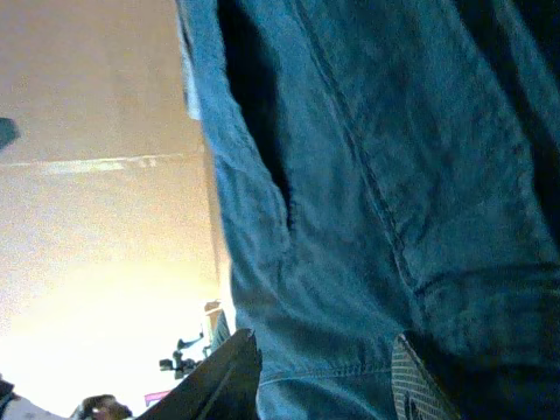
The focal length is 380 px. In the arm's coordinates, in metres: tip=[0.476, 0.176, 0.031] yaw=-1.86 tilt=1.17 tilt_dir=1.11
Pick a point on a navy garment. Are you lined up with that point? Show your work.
Navy garment: at (418, 221)
Going straight down, the gripper lands at: (404, 327)
Error right in the picture ≈ -0.002 m
Error up in the picture ≈ 0.030 m
Picture right, in the arm's axes = (cos(yaw), sin(yaw)) = (cos(-1.86), sin(-1.86)) = (-0.285, -0.958)
Picture up, in the arm's axes = (-sin(yaw), cos(yaw)) = (0.958, -0.285)
Move = error right × picture right + error up × picture up = -0.002 × (-0.285, -0.958) + 0.030 × (0.958, -0.285) = (0.029, -0.007) m
New position = tip + move = (0.476, 0.176) + (0.029, -0.007) = (0.505, 0.169) m
Distance to move = √(0.029² + (-0.007)²) = 0.030 m
Lined up (within 0.02 m)? 0.030 ≥ 0.02, so no
